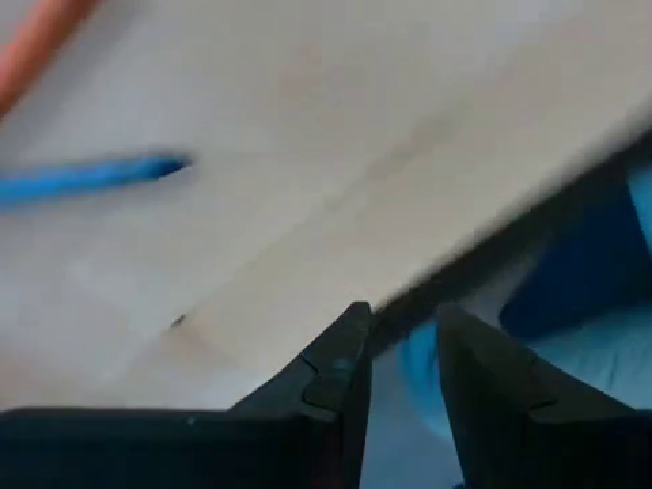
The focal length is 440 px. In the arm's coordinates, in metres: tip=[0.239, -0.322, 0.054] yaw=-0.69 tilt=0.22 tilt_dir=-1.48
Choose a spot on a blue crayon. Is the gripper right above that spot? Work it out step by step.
Blue crayon: pixel (60, 184)
Spot straight below the gripper: (368, 214)
Error right in the image ≈ -0.105 m
Error up in the image ≈ 0.019 m
Image right, in the arm's axes = (cos(yaw), sin(yaw)) = (cos(-0.69), sin(-0.69)) = (0.771, -0.637)
Image up, in the arm's axes = (-sin(yaw), cos(yaw)) = (0.637, 0.771)
Move = error right × image right + error up × image up = -0.105 × (0.771, -0.637) + 0.019 × (0.637, 0.771) = (-0.069, 0.082) m
Target = tip + move = (0.239, -0.322) + (-0.069, 0.082) = (0.170, -0.240) m
Distance to move = √((-0.069)² + 0.082²) = 0.107 m
Lined up (within 0.02 m)? 0.107 ≥ 0.02, so no
